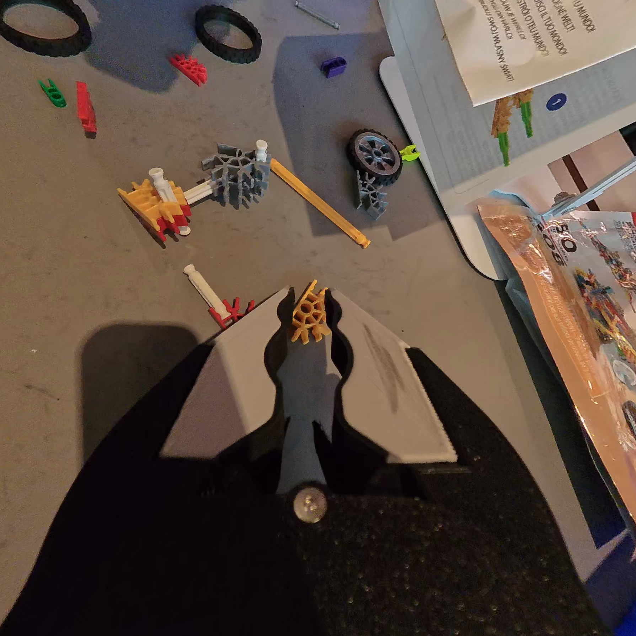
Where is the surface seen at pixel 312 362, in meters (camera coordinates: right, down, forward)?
(-0.003, 0.024, 0.157)

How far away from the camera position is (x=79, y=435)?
0.114m

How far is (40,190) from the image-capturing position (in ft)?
0.446

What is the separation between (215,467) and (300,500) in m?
0.020

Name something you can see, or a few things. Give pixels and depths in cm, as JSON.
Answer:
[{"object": "white rod", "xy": [204, 285], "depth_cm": 14.3}, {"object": "yellow connector", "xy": [307, 314], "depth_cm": 15.7}, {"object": "grey-and-yellow assembly", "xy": [200, 187], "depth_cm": 15.5}, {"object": "small wheel", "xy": [376, 157], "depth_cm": 21.5}, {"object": "grey table", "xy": [45, 313], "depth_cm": 12.2}, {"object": "glossy bag", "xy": [581, 313], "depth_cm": 22.5}]

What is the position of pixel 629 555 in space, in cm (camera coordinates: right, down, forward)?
(20.4, 15.5, 18.9)

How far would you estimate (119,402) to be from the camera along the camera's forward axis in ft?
0.398

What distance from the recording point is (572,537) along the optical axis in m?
0.179

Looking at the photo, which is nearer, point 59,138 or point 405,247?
point 59,138

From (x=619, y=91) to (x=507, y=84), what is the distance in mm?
80

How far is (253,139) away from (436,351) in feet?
0.601

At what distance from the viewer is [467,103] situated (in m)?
0.155

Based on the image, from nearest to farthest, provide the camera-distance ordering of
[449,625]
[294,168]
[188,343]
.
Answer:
1. [449,625]
2. [188,343]
3. [294,168]

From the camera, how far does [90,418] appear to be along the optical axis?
116mm

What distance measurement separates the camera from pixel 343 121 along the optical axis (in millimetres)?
224

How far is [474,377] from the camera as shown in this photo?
0.627 ft

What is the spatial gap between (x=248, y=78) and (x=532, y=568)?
0.276 meters

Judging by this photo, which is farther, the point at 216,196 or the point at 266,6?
the point at 266,6
